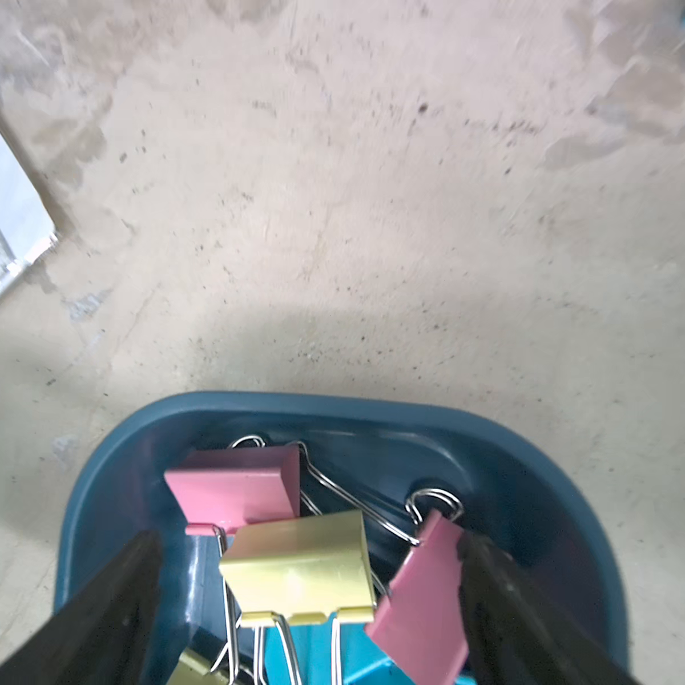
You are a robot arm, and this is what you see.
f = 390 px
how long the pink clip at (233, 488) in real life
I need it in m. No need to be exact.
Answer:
about 0.05 m
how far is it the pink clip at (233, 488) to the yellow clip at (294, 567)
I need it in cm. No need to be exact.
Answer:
about 4 cm
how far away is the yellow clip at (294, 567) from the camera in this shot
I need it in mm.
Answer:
about 138 mm
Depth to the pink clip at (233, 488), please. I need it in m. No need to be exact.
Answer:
about 0.15 m
